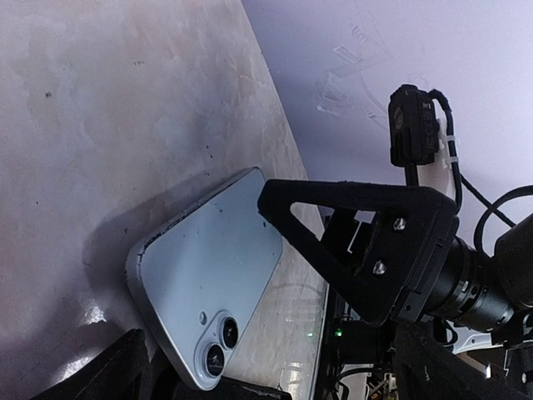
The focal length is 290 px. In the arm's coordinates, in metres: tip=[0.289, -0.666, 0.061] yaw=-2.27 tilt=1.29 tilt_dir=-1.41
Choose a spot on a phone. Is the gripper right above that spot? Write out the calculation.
Phone: pixel (198, 274)
Where the gripper would land: (199, 341)
Gap right in the image ≈ 0.002 m
Gap up in the image ≈ 0.028 m
Image right, in the arm's axes = (cos(yaw), sin(yaw)) = (cos(-2.27), sin(-2.27)) = (-0.644, -0.765)
Image up, in the arm's axes = (-sin(yaw), cos(yaw)) = (0.765, -0.644)
Move = gap right × image right + gap up × image up = 0.002 × (-0.644, -0.765) + 0.028 × (0.765, -0.644) = (0.020, -0.020) m
Goal = tip + move = (0.289, -0.666) + (0.020, -0.020) = (0.309, -0.686) m
Distance to move = √(0.020² + (-0.020)²) = 0.028 m
Lined up (within 0.02 m)? 0.028 ≥ 0.02, so no
